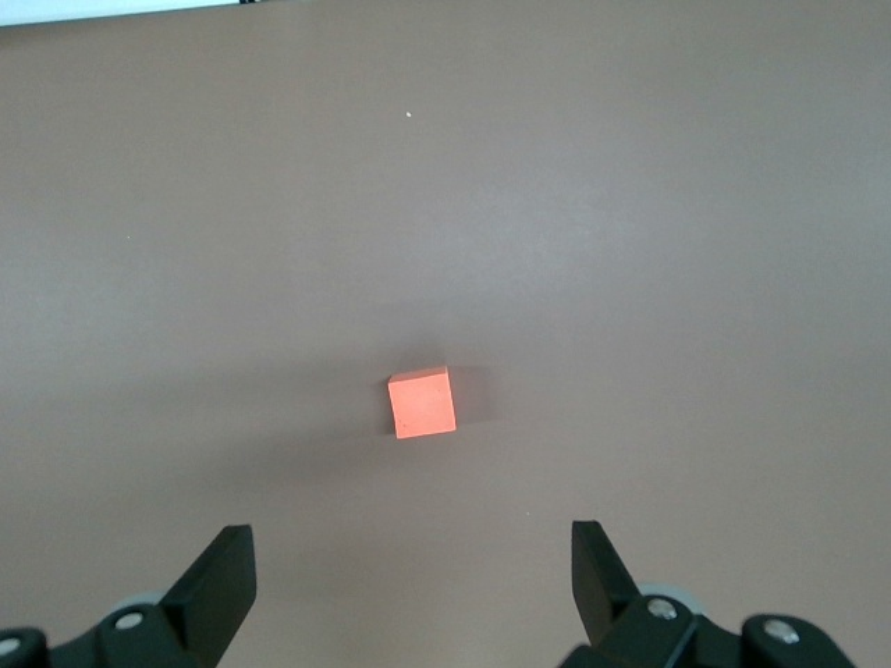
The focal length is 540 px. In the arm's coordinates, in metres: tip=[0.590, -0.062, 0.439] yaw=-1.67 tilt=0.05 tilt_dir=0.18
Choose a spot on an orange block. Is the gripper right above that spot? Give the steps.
Orange block: pixel (419, 393)
Where the gripper would land: (440, 364)
Gap right in the image ~ -0.021 m
Gap up in the image ~ -0.025 m
Image right, in the arm's axes = (cos(yaw), sin(yaw)) = (cos(-1.67), sin(-1.67)) = (-0.099, -0.995)
Image up, in the arm's axes = (-sin(yaw), cos(yaw)) = (0.995, -0.099)
Move = gap right * image right + gap up * image up = -0.021 * (-0.099, -0.995) + (-0.025) * (0.995, -0.099) = (-0.023, 0.023) m
Target = tip + move = (0.590, -0.062) + (-0.023, 0.023) = (0.567, -0.039) m
Distance to move = sqrt((-0.023)**2 + 0.023**2) = 0.033 m
Lined up (within 0.02 m)? 0.033 >= 0.02, so no
